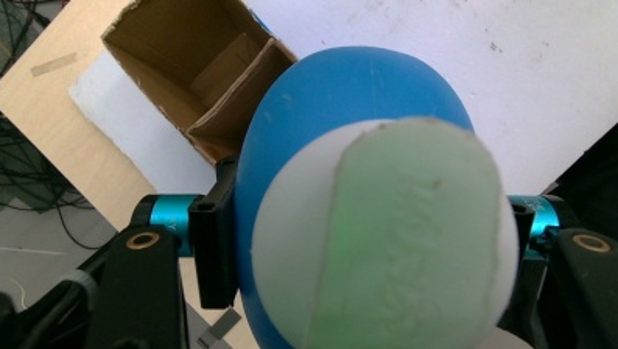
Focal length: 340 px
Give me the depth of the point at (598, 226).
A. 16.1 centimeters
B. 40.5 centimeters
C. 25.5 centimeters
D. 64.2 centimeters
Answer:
B
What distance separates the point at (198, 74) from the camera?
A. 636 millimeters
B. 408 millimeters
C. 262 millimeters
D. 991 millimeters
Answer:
B
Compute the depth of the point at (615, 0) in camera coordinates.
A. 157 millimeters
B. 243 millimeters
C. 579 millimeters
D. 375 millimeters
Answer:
D
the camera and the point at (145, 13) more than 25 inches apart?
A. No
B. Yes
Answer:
A
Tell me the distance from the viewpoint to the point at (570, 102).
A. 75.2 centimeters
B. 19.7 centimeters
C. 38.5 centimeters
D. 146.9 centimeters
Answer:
C
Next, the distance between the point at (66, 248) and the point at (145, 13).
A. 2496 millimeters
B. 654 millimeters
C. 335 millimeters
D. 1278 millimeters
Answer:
D
